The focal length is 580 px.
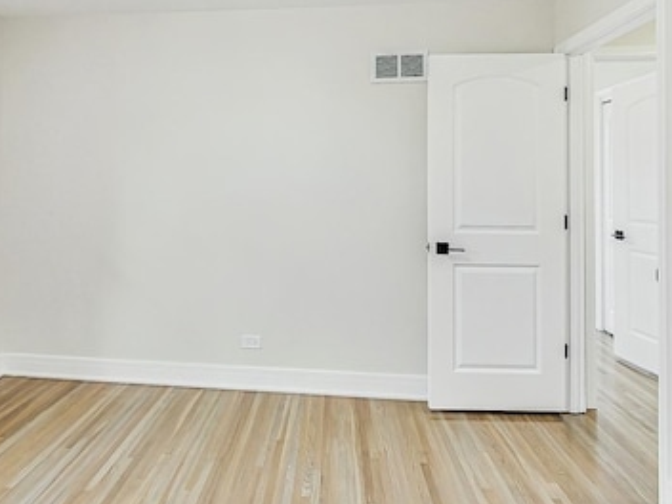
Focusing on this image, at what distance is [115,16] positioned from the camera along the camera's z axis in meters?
3.62

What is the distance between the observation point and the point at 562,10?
3.58 meters

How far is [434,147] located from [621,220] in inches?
86.1

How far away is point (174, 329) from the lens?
3.81 metres

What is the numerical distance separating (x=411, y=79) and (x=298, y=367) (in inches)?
76.9

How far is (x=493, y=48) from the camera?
3733mm

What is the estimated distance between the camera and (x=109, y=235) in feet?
12.3

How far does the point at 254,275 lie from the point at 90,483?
5.46 ft

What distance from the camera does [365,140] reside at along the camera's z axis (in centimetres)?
373

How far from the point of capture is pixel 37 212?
371 centimetres

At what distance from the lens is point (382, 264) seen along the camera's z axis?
379cm

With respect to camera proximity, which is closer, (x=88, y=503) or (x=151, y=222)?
(x=88, y=503)

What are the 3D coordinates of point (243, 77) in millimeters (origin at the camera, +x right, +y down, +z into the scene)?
(-608, -1136, 3679)

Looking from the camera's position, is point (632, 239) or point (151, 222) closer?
point (151, 222)

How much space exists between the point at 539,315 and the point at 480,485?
1.22 m

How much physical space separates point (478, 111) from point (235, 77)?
1494 millimetres

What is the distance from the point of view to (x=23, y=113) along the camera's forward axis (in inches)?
144

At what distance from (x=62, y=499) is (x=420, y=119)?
2855mm

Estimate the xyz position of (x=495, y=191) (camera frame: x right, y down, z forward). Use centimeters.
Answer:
(89, -36, 358)

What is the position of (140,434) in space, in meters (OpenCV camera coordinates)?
(-1.05, 0.97, 3.02)

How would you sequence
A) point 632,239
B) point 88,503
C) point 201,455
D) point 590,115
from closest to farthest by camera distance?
1. point 88,503
2. point 201,455
3. point 590,115
4. point 632,239

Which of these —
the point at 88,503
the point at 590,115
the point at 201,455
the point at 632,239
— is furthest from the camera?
the point at 632,239

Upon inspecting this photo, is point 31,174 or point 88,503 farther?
point 31,174
